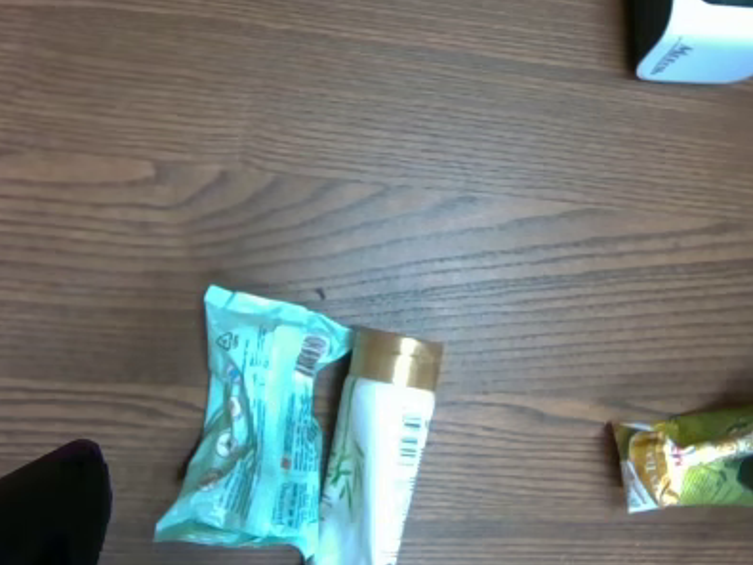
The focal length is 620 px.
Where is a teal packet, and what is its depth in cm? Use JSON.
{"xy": [244, 504], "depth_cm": 30.4}
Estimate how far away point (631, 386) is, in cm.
38.6
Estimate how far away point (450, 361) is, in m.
0.365
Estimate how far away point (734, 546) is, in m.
0.389
